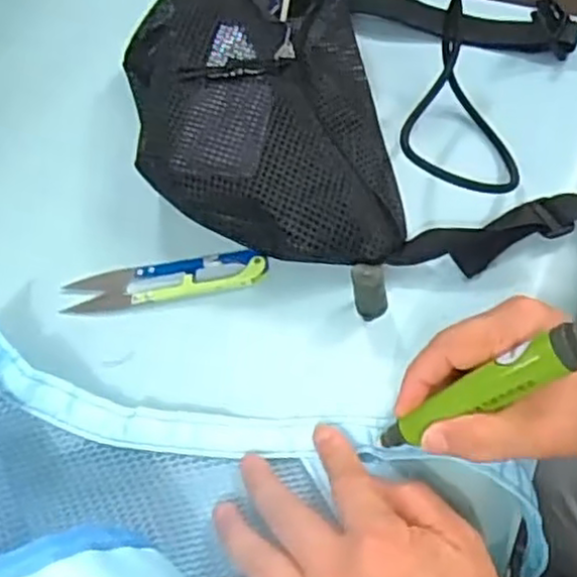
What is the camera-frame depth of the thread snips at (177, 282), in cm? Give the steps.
Opposite edges: (63, 310), (266, 271)
Real size across the line of sight ≈ 12.2 cm
Size in the image = √((266 − 63)² + (310 − 271)²) = 207 px
Focal length ≈ 720 px
Depth = focal length × real size ÷ size in the image = 720 × 12.2 ÷ 207 = 42.4 cm
